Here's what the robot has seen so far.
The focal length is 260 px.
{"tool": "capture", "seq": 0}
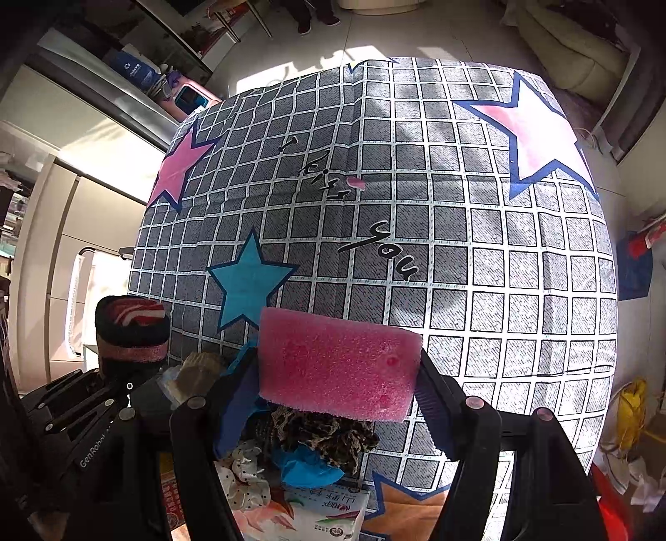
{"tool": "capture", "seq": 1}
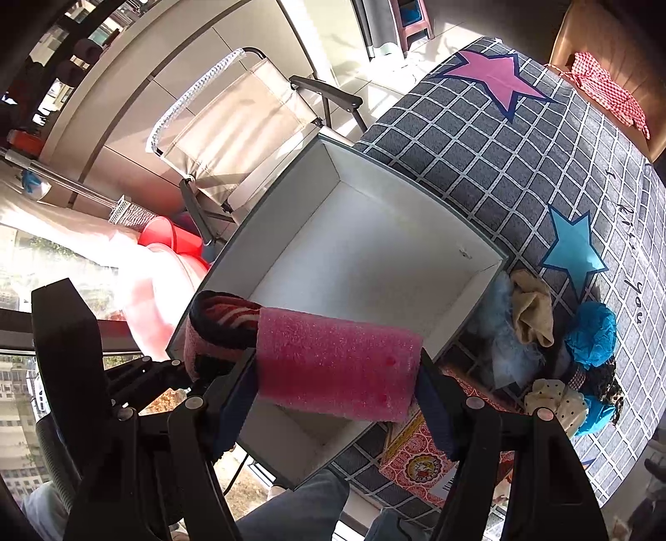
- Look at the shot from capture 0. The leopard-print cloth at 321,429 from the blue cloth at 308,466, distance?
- 0.033 m.
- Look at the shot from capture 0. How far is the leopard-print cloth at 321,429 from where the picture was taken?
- 0.173 m.
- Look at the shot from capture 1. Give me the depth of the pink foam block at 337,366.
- 0.101 m.
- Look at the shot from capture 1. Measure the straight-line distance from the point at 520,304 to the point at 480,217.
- 0.123 m.
